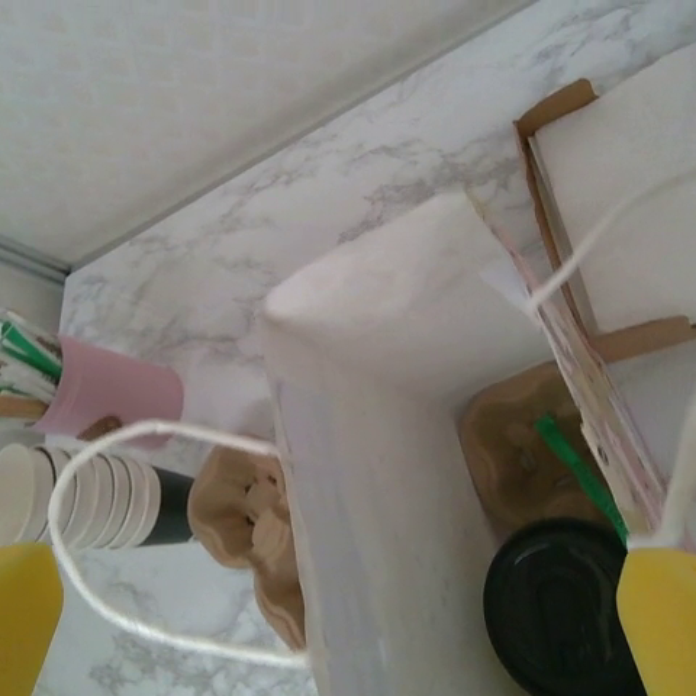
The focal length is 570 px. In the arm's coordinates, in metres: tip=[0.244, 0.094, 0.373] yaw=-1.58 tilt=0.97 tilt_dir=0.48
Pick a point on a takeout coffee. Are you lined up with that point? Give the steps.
Takeout coffee: pixel (554, 601)
Where the gripper would land, going straight down: (656, 581)
Error right in the picture ≈ -0.028 m
Error up in the picture ≈ -0.009 m
Picture right, in the arm's axes = (cos(yaw), sin(yaw)) = (cos(-1.58), sin(-1.58)) = (-0.009, -1.000)
Picture up, in the arm's axes = (-sin(yaw), cos(yaw)) = (1.000, -0.009)
Move = error right * picture right + error up * picture up = -0.028 * (-0.009, -1.000) + (-0.009) * (1.000, -0.009) = (-0.009, 0.028) m
Goal = tip + move = (0.244, 0.094) + (-0.009, 0.028) = (0.235, 0.122) m
Distance to move = sqrt((-0.009)^2 + 0.028^2) = 0.029 m
Lined up (within 0.02 m)? 0.029 >= 0.02, so no
